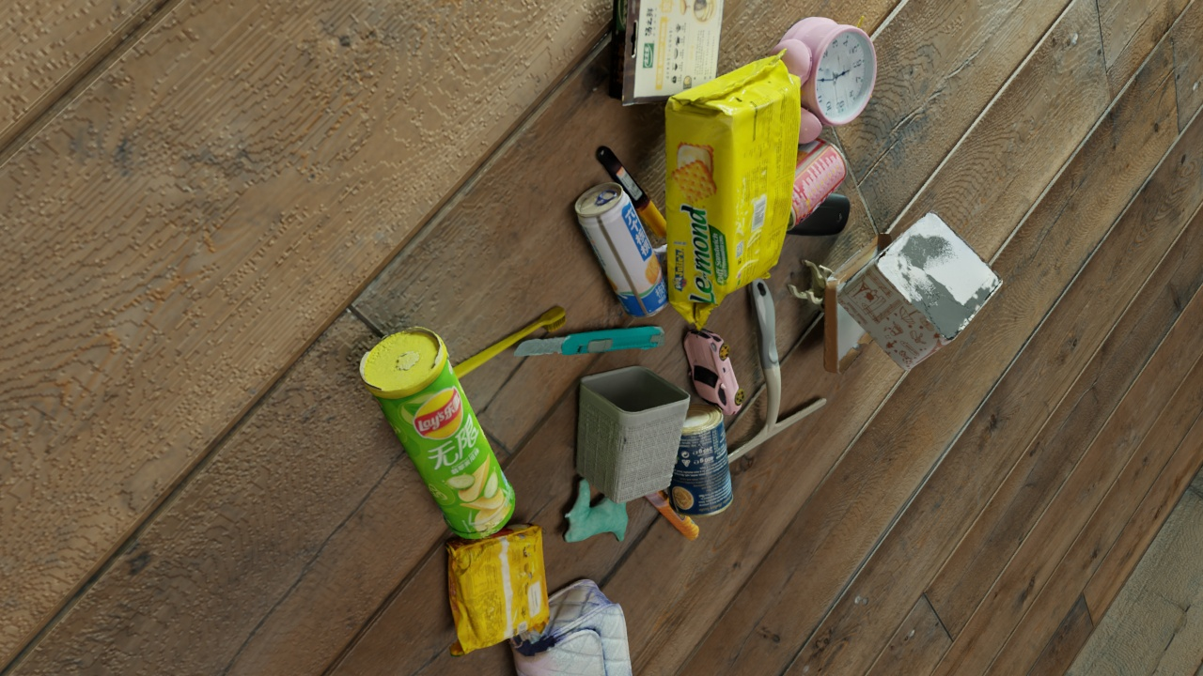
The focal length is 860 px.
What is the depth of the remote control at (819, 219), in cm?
102.8
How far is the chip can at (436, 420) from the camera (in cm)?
76.3
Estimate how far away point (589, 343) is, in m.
0.877
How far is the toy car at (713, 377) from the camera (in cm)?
98.3
